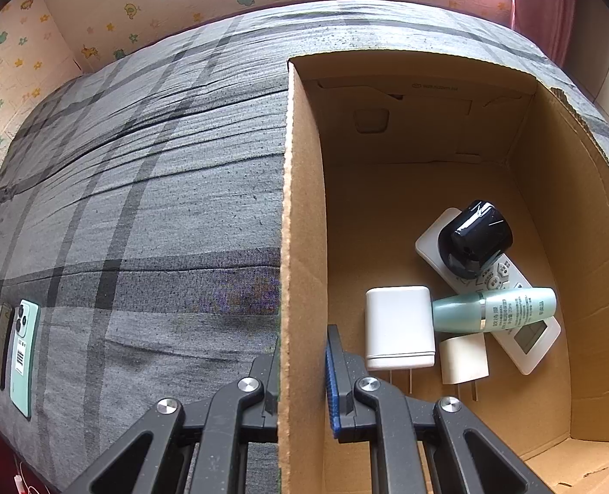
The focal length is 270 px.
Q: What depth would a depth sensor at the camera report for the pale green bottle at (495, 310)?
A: ~12.4 cm
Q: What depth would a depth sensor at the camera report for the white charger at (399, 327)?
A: ~14.4 cm
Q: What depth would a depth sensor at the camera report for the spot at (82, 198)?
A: ~29.1 cm
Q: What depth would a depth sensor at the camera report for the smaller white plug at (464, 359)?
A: ~12.9 cm
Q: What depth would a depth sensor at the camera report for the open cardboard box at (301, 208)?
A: ~10.3 cm
